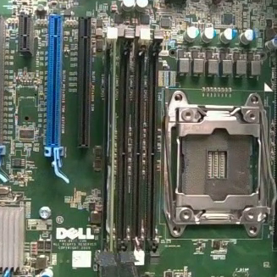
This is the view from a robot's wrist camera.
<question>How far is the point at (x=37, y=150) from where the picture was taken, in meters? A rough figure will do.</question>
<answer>Approx. 0.23 m</answer>
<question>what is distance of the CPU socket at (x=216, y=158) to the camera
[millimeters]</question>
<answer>Approx. 248 mm</answer>
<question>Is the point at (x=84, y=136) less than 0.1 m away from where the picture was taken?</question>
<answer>Nope</answer>
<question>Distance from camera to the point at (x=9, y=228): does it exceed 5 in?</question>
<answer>Yep</answer>
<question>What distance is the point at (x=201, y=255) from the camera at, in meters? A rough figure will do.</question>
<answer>Approx. 0.25 m</answer>
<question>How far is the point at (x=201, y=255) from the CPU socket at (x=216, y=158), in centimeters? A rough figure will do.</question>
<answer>Approx. 7 cm</answer>
